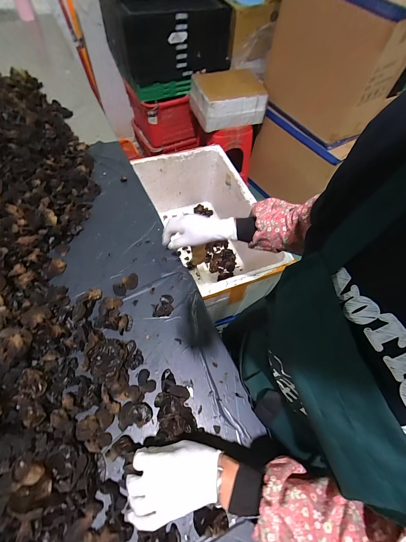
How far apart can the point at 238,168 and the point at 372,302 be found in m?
1.595

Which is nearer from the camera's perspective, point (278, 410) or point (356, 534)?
point (356, 534)

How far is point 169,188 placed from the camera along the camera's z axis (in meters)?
1.140

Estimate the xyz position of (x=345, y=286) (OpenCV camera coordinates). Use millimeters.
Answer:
(140, 15, 239)

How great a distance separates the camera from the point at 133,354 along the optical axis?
18.93 inches

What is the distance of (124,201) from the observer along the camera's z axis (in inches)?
26.57

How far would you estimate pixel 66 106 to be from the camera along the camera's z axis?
864 millimetres

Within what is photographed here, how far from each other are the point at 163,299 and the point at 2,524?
0.393 m

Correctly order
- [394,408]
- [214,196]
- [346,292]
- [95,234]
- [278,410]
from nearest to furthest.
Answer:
1. [394,408]
2. [346,292]
3. [278,410]
4. [95,234]
5. [214,196]

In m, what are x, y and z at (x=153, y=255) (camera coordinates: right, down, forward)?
(-0.124, -0.038, 0.600)

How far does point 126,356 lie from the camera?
18.25 inches

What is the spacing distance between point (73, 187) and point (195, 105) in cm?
105.4

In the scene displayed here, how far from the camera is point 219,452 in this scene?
347 mm

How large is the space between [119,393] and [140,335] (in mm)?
111

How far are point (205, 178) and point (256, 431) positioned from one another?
1038 mm

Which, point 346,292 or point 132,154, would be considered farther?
point 132,154

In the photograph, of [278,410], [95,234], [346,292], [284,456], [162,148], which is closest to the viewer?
[346,292]

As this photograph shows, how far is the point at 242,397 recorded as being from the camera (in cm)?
46.3

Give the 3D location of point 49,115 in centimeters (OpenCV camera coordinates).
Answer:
(-49.8, -50.5, 78.4)

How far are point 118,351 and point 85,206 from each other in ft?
1.307

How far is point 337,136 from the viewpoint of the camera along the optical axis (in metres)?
1.221

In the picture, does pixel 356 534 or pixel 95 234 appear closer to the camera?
pixel 356 534

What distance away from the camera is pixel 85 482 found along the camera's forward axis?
0.372 meters
